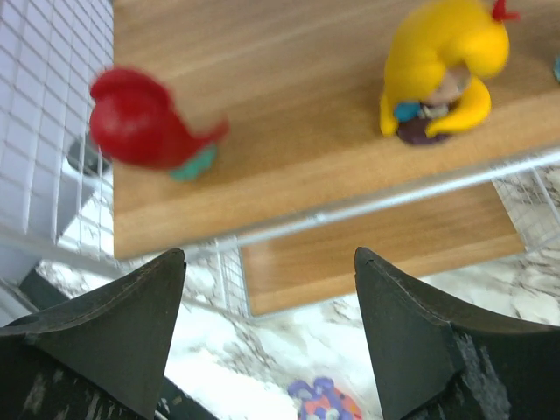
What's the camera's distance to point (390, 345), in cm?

10.0 cm

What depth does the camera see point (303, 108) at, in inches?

6.4 in

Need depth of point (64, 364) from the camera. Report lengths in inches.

2.7 in

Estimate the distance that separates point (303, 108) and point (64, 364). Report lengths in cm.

13.6 cm

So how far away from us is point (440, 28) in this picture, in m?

0.101 m

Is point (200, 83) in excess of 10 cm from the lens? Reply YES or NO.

YES

